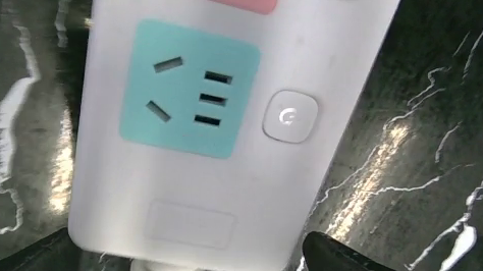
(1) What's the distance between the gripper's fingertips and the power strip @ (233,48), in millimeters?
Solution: 73 millimeters
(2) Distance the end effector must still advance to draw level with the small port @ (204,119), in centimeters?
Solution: 0.6 centimeters
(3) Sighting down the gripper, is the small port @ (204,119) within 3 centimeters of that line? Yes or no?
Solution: no
